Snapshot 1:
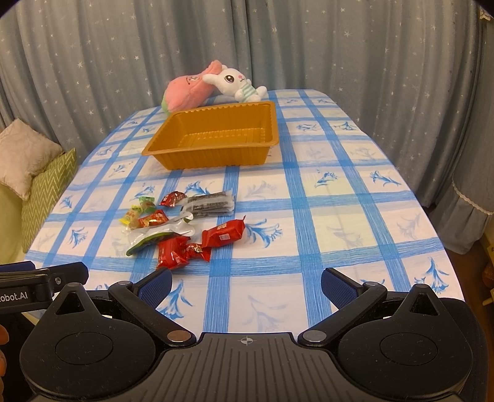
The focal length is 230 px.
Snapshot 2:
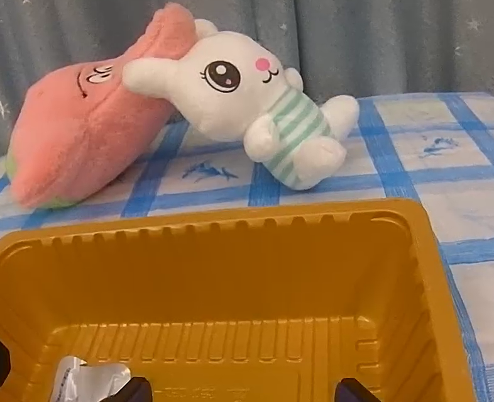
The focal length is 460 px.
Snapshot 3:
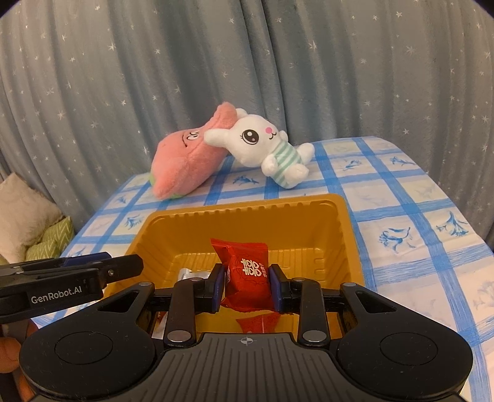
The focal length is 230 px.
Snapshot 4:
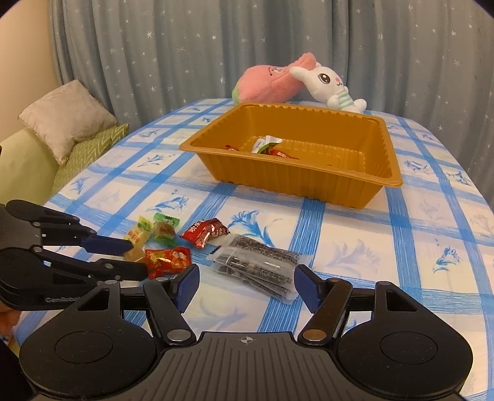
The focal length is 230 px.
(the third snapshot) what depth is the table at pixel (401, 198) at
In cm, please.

~32.4 cm

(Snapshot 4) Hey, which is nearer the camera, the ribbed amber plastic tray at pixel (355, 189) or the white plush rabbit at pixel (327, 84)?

The ribbed amber plastic tray

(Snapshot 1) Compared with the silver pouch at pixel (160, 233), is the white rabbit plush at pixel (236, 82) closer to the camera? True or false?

False

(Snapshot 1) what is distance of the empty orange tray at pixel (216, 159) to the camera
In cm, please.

~44.4 cm

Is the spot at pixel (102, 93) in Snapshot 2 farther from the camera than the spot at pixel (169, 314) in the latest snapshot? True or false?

True

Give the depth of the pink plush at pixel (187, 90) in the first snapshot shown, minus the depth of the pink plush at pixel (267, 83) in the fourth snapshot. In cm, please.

14.0 cm

